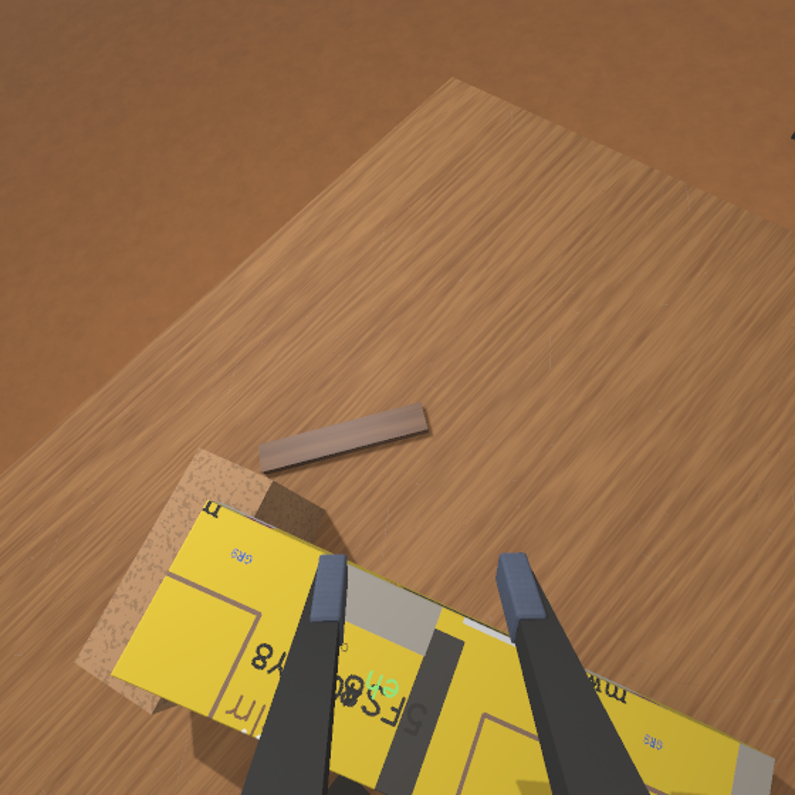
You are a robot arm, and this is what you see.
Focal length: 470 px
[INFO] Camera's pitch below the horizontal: 66 degrees
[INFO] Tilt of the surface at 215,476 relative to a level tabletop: 0 degrees
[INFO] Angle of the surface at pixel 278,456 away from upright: 90 degrees
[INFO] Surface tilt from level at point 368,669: 20 degrees
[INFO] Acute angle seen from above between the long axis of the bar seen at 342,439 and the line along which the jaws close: 12 degrees
